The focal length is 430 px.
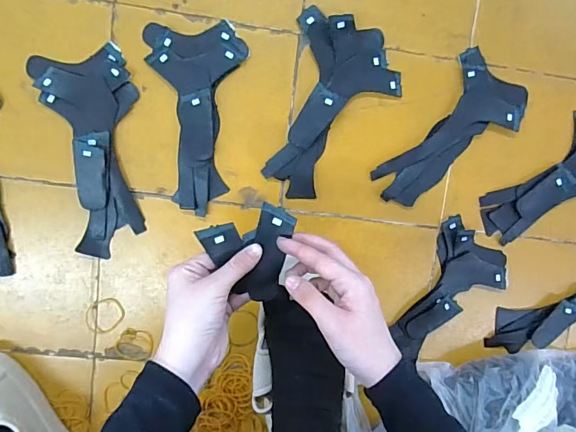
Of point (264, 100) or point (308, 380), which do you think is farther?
point (264, 100)

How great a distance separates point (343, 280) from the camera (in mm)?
359

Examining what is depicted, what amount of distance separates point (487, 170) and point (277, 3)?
31.4cm

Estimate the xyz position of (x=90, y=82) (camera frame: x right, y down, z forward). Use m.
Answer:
(-0.212, -0.143, 0.478)

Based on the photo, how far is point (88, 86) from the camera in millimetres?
479

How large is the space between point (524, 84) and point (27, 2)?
559 mm

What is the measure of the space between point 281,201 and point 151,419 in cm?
27.0

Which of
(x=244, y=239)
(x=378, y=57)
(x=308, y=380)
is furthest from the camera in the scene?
(x=378, y=57)

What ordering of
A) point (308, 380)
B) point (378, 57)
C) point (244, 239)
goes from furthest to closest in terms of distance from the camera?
point (378, 57) → point (308, 380) → point (244, 239)

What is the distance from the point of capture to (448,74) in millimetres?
494

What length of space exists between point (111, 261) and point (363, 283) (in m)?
0.310

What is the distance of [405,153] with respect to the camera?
502 mm

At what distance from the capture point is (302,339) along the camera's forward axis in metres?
0.439

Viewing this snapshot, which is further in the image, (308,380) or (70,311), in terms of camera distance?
(70,311)

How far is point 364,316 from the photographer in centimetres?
34.7

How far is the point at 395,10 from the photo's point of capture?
0.489 m

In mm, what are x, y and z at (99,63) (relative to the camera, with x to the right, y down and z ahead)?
(-201, -163, 476)

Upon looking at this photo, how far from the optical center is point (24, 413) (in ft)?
1.586

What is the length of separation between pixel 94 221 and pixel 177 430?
26.4cm

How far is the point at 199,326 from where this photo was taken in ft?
1.140

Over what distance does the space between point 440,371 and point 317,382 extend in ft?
0.596

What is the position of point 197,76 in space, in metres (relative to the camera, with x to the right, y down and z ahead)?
(-0.098, -0.152, 0.478)

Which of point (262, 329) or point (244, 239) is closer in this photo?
point (244, 239)
